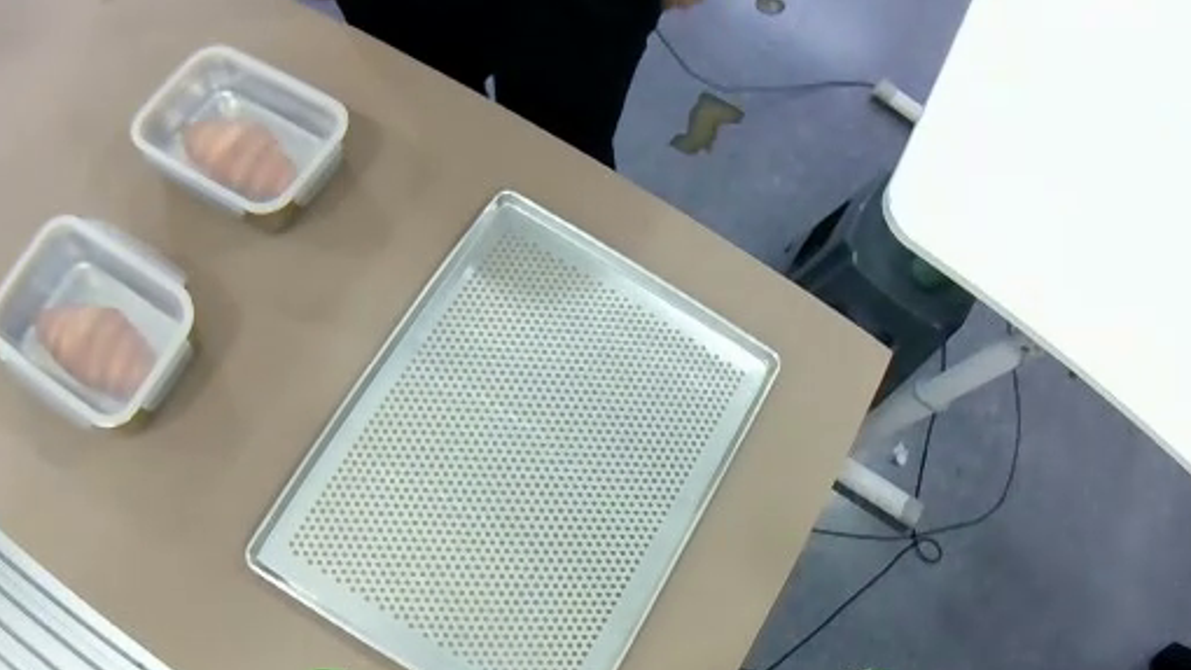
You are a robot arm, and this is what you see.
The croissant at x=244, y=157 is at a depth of 0.68 m.
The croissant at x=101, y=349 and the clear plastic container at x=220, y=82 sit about 0.29 m from each other.
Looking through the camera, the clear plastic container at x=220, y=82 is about 0.71 m away.
